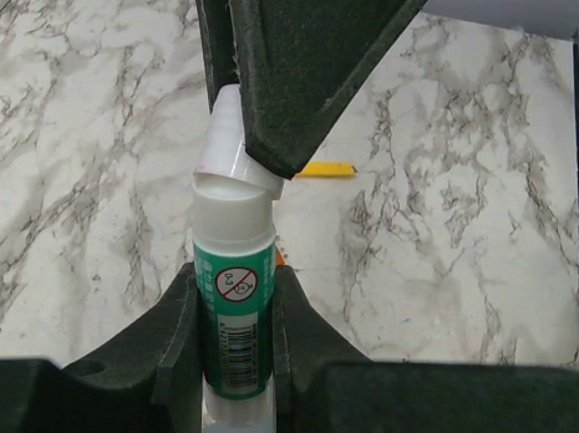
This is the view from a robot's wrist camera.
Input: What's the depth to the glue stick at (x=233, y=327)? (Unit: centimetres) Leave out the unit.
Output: 11.1
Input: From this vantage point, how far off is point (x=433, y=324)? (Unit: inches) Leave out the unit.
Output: 16.7
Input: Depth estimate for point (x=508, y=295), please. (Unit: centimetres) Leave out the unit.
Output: 44.1
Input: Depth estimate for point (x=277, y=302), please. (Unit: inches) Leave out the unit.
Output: 4.4
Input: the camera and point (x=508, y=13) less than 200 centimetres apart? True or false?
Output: True.
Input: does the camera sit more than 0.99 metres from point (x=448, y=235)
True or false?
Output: False.
